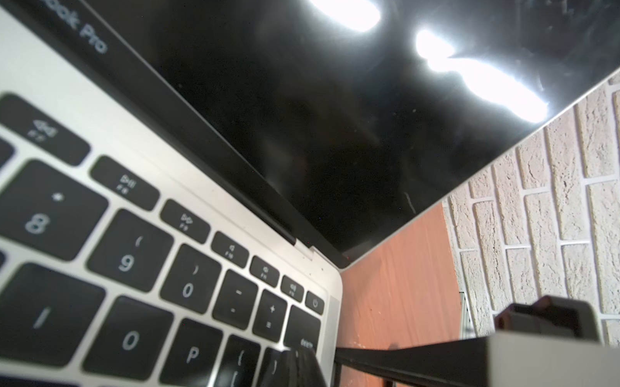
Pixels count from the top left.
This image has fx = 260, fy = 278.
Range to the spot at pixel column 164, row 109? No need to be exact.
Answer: 8 cm
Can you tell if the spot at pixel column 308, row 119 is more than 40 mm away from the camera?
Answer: yes
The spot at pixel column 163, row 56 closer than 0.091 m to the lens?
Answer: yes
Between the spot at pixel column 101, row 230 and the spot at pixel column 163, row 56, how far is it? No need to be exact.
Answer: 5 cm
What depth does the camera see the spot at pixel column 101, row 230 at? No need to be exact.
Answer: 6 cm
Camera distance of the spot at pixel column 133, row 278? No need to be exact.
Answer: 7 cm
